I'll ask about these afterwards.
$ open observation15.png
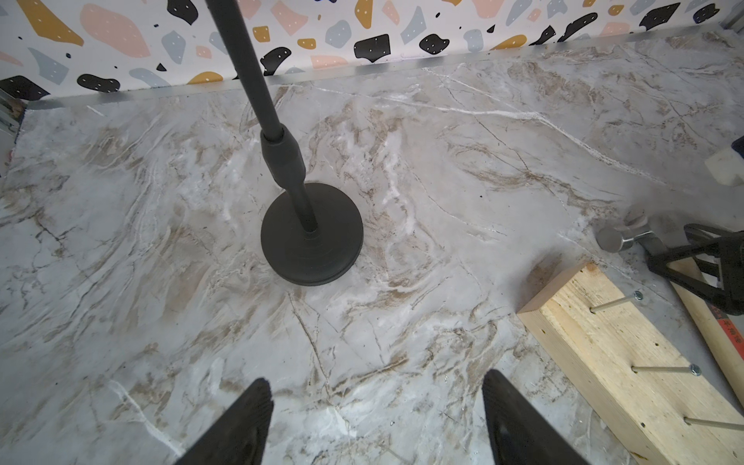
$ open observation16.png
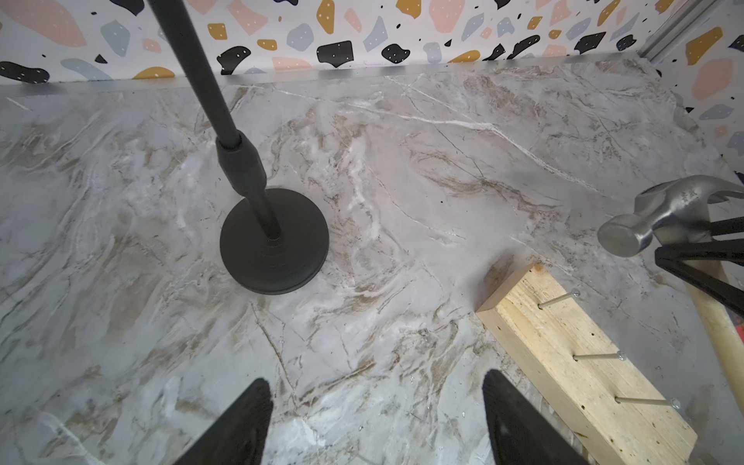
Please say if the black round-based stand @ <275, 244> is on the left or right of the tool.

left

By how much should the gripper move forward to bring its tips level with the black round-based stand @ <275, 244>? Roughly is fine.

177 mm

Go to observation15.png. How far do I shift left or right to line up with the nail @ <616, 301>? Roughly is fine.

229 mm right

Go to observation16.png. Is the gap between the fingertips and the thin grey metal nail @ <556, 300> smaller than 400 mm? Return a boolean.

true

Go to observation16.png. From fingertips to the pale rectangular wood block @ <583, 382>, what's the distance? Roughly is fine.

264 mm

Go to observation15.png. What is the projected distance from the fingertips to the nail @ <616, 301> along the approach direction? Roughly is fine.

128 mm

